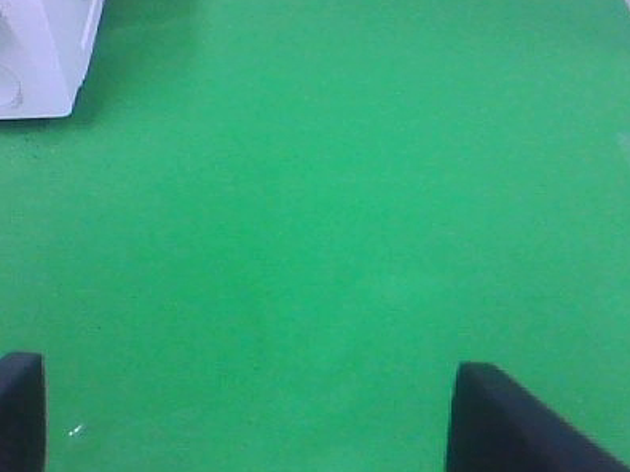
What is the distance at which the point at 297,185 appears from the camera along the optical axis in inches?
19.31

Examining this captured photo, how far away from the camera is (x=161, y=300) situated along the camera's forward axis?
0.433 metres

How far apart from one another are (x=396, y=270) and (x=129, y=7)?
1.058ft

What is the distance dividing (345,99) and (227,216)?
130 mm

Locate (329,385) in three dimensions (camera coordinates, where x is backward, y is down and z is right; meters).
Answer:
(-0.402, 0.074, 0.007)

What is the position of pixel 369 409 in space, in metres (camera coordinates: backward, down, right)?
(-0.394, 0.084, 0.026)

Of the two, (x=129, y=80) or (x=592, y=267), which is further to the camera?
(x=129, y=80)

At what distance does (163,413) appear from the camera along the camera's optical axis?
391mm

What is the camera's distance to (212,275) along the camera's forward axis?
1.459 ft

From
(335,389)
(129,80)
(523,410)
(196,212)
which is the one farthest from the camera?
(129,80)

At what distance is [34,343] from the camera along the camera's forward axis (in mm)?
416

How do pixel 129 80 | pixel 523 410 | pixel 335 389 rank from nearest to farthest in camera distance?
pixel 523 410 → pixel 335 389 → pixel 129 80

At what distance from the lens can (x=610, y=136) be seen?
0.519 metres

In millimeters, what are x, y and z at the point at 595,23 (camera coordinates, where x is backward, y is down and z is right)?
(-597, -156, 204)

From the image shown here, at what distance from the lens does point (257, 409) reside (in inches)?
15.46

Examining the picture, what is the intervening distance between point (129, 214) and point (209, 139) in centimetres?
7.9

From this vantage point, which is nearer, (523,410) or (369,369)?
(523,410)

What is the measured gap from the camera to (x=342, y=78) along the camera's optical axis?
558 millimetres

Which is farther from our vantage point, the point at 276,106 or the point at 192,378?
the point at 276,106

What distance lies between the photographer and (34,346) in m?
0.414

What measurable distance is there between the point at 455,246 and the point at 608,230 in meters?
0.087

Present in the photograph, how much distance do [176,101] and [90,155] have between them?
0.074m
